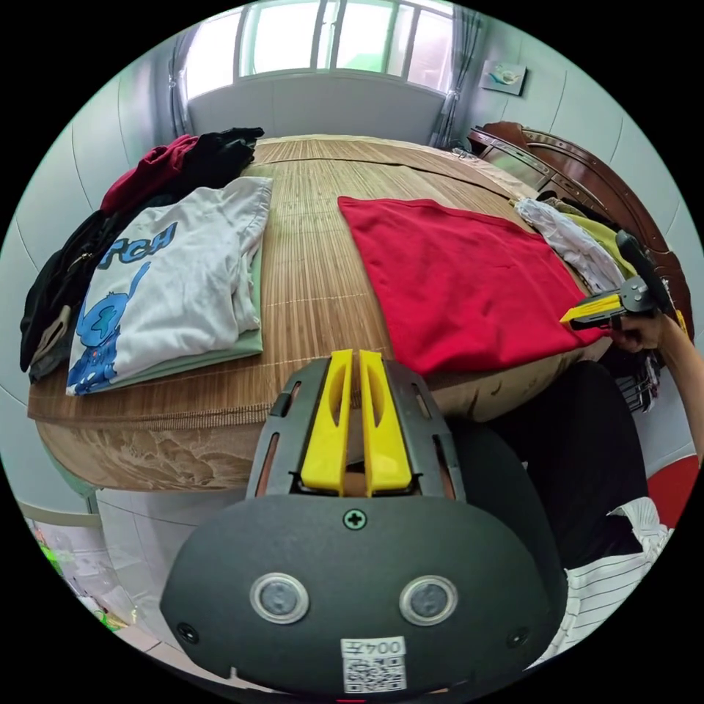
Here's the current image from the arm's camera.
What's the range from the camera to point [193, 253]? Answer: 20.2 cm
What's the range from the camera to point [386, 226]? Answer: 28.2 cm
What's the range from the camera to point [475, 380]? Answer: 19.5 cm
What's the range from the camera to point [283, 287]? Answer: 22.2 cm
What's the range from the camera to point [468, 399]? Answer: 21.0 cm
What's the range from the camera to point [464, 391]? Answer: 20.0 cm
